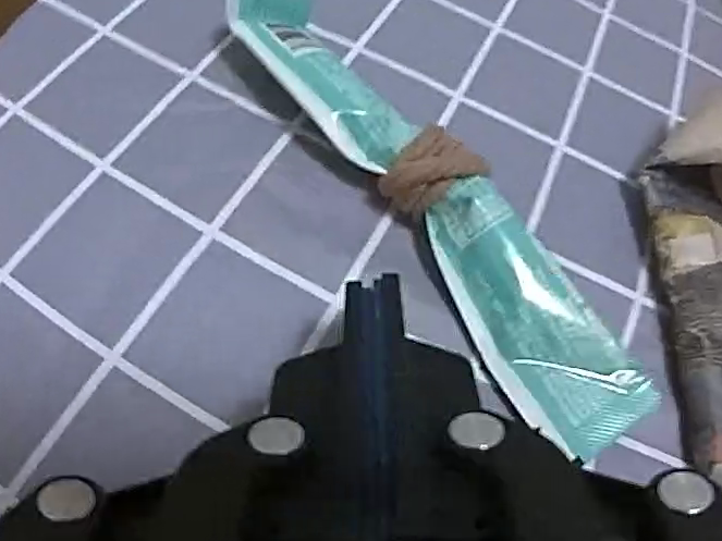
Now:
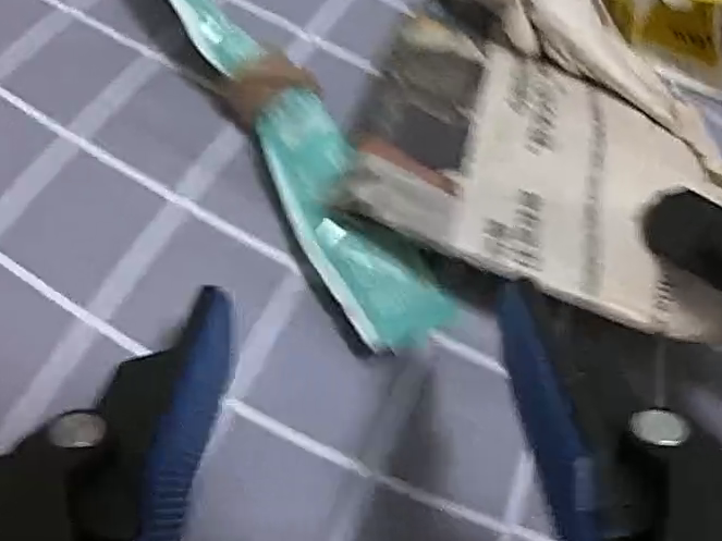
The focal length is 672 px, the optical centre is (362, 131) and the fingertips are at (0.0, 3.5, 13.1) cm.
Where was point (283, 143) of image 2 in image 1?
[454, 242]
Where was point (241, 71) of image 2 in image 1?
[396, 166]
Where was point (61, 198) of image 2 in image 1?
[199, 300]
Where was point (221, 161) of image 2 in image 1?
[377, 254]
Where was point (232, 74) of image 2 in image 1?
[387, 171]
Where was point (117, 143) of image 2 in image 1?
[254, 233]
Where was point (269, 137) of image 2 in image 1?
[438, 237]
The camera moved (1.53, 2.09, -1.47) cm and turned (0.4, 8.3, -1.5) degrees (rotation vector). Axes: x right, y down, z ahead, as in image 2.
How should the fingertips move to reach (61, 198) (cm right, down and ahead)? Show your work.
Match in image 1: (199, 300)
Lens distortion: large, but it mostly cancels out here
Corrected for the turn = (199, 300) rotated by (-0.4, -8.3, 1.5) degrees = (86, 307)
Shift in y = 307 - 198 = 109 px
Pixels from centre = 307 - 131 = 176 px
Depth = (focal length * move down - pixels from centre * move ahead) / shift = (672 * 2.09 - 176 * (-1.47)) / 109 = (1404.48 - (-258.72)) / 109 = 1663.2 / 109 = 15.3 cm
Right of the camera ~ -7.3 cm
Down from the camera ~ 1.7 cm
From the fingertips = (right, down, depth) - fingertips = (-7.3, 1.7, 15.3) - (0.0, 3.5, 13.1) = (-7.3, -1.8, 2.2) cm
Between the fingers? no
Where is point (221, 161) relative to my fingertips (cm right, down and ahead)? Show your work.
Match in image 1: (377, 254)
Lens distortion: small
Corrected for the turn = (377, 254) rotated by (-0.4, -8.3, 1.5) degrees = (276, 259)
Shift in y = 259 - 161 = 98 px
Pixels from centre = 259 - 131 = 128 px
Depth = (focal length * move down - pixels from centre * move ahead) / shift = (672 * 2.09 - 128 * (-1.47)) / 98 = (1404.48 - (-188.16)) / 98 = 1592.64 / 98 = 16.3 cm
Right of the camera = (x - centre x) * depth / focal length = (221 - 362) * 16.3 / 672 = -3.4 cm
Down from the camera = (y - centre y) * depth / focal length = (161 - 131) * 16.3 / 672 = 0.7 cm
From the fingertips = (right, down, depth) - fingertips = (-3.4, 0.7, 16.3) - (0.0, 3.5, 13.1) = (-3.4, -2.8, 3.2) cm
Between the fingers? no
